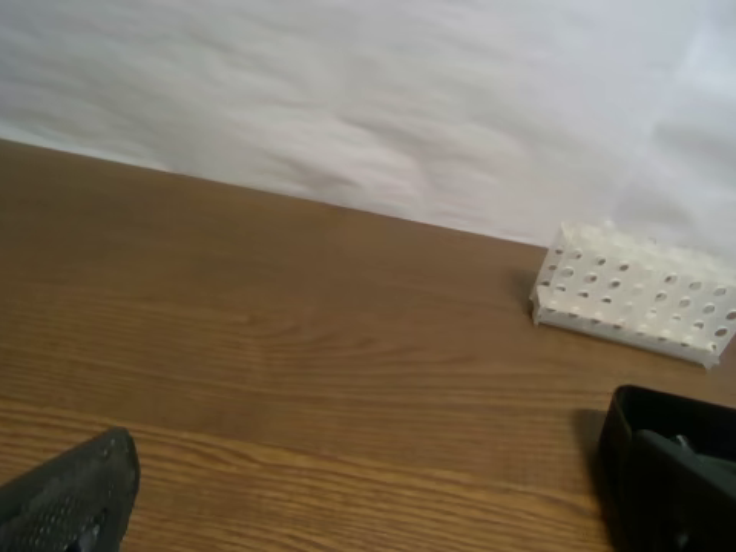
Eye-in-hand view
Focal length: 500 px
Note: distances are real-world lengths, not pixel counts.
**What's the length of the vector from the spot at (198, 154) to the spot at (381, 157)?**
roughly 22.6cm

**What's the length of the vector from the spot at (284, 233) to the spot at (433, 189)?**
roughly 19.8cm

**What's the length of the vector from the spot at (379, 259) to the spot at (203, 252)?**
roughly 17.9cm

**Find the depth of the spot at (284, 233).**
Roughly 54.7cm from the viewpoint.

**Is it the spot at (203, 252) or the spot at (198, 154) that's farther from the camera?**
The farther one is the spot at (198, 154).

